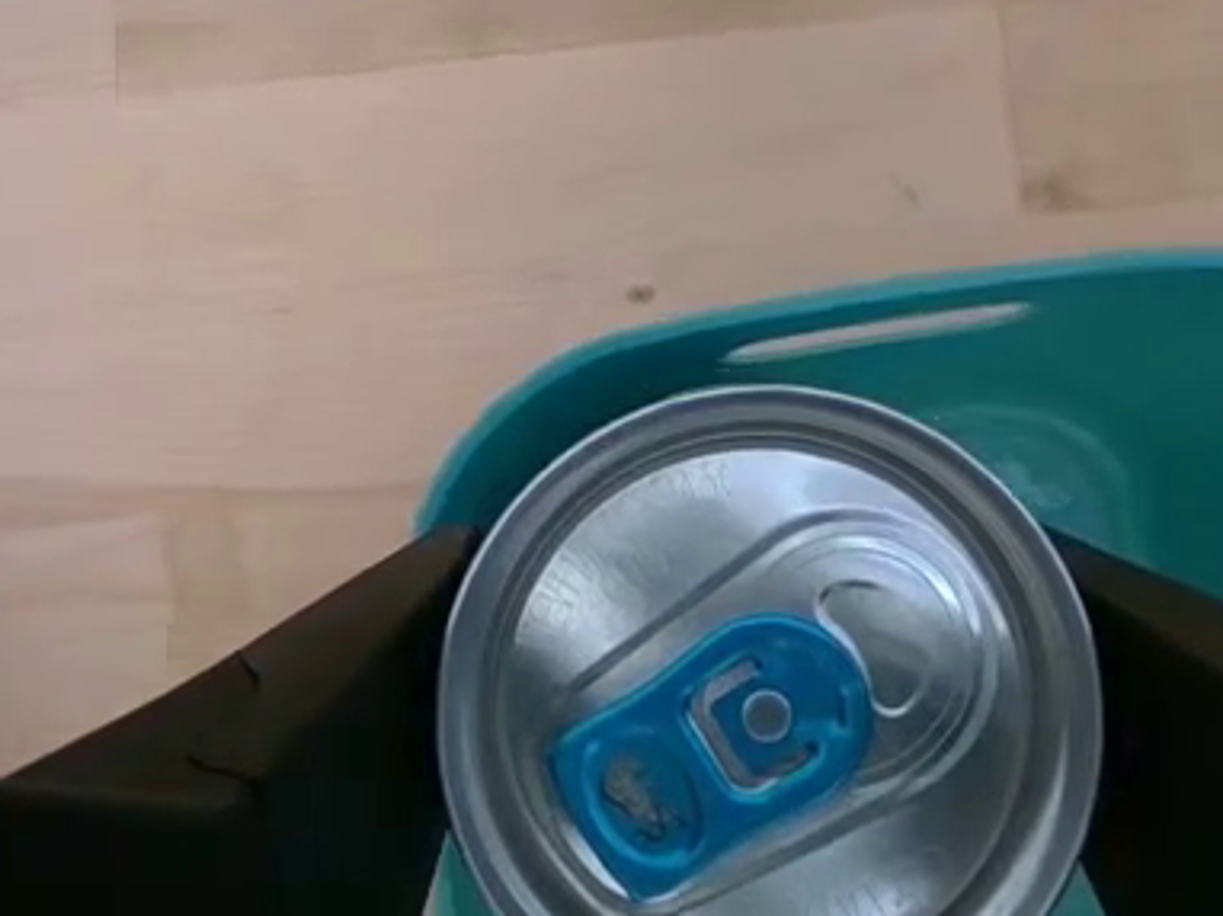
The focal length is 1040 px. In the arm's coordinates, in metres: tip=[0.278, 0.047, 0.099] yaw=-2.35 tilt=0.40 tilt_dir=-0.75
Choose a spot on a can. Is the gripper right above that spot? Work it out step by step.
Can: pixel (773, 712)
Going straight down, the gripper lands at: (732, 571)
Error right in the picture ≈ 0.001 m
Error up in the picture ≈ -0.008 m
Picture right, in the arm's axes = (cos(yaw), sin(yaw)) = (cos(-2.35), sin(-2.35)) = (-0.703, -0.711)
Picture up, in the arm's axes = (-sin(yaw), cos(yaw)) = (0.711, -0.703)
Move = error right * picture right + error up * picture up = 0.001 * (-0.703, -0.711) + (-0.008) * (0.711, -0.703) = (-0.006, 0.005) m
New position = tip + move = (0.278, 0.047) + (-0.006, 0.005) = (0.272, 0.052) m
Length of the move = sqrt((-0.006)^2 + 0.005^2) = 0.008 m
Lined up (within 0.02 m)? 0.008 < 0.02, so yes
